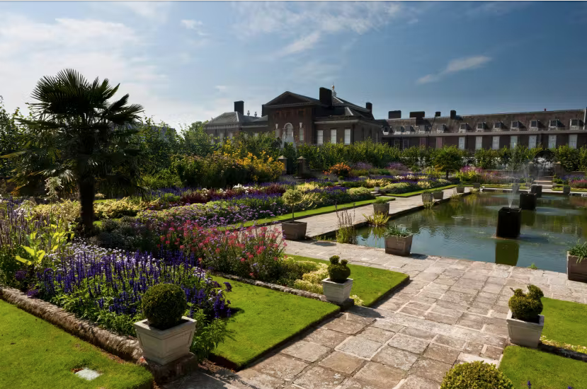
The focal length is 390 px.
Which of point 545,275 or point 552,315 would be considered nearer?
point 552,315

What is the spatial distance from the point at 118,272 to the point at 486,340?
5096 millimetres

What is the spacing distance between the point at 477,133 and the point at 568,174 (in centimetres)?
1529

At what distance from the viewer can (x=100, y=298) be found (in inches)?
197

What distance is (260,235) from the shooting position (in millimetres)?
8430

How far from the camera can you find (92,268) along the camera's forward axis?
5703mm

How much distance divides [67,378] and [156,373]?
835 mm

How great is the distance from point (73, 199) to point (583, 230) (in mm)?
19168

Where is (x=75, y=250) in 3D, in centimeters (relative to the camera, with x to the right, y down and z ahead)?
(-386, 98, 692)

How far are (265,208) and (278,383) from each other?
12528 mm

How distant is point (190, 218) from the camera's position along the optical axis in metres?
12.3

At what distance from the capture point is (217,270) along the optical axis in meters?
7.72

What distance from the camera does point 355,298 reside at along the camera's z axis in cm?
648

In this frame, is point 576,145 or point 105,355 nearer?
point 105,355

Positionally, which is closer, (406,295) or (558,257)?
(406,295)

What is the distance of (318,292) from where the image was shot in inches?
262

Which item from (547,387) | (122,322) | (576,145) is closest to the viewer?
(547,387)

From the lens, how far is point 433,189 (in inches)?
1235

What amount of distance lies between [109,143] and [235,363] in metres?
7.59

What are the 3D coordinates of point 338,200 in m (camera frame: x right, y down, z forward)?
(2.40, 0.32, 21.03)

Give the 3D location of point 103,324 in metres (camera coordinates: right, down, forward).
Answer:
(-2.28, 1.55, 4.68)

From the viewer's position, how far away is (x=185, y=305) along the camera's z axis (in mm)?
4145

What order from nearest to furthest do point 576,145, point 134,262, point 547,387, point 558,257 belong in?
point 547,387 → point 134,262 → point 558,257 → point 576,145
